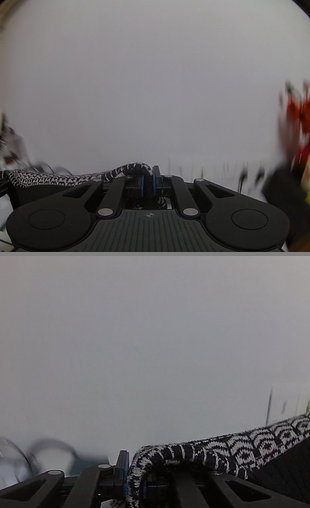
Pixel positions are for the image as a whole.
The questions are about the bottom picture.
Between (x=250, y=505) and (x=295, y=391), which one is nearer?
(x=250, y=505)

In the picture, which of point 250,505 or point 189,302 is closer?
point 250,505

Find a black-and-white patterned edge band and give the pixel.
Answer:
[272,442]

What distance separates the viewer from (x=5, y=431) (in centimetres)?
55.2

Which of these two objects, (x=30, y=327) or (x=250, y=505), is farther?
(x=30, y=327)

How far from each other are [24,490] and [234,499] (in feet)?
0.26

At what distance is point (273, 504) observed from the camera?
0.205 ft

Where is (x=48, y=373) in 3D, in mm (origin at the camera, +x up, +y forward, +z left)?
(23, 511, 255)

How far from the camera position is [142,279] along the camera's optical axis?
17.49 inches

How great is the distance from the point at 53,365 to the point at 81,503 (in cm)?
49.5

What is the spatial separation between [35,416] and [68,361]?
0.19 metres

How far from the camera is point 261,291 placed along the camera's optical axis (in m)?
0.45

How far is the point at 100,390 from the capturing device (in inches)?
20.54

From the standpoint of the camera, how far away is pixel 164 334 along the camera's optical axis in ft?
1.57

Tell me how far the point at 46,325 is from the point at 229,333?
41.0 cm

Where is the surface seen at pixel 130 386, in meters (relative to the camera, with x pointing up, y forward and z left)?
(-0.011, 0.519, 0.056)

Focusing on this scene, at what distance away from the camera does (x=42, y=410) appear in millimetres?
540

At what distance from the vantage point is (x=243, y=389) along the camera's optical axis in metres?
0.52
